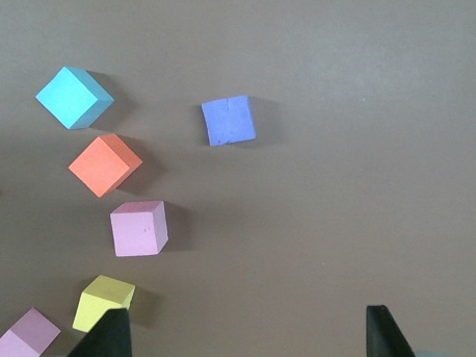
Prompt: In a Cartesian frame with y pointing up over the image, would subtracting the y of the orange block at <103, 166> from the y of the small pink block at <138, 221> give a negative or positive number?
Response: negative

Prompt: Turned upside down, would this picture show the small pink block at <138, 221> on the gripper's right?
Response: yes

